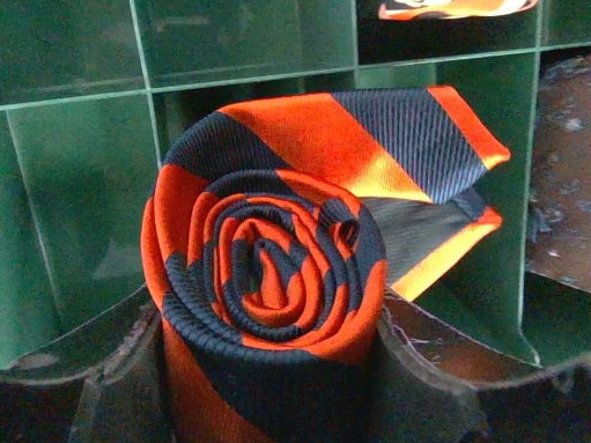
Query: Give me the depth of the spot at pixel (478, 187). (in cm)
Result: approximately 19.0 cm
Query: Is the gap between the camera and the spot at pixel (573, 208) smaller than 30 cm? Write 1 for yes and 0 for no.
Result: 1
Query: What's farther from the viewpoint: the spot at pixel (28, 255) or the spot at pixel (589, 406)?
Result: the spot at pixel (28, 255)
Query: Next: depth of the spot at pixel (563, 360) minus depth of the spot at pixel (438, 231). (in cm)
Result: approximately 3.7 cm
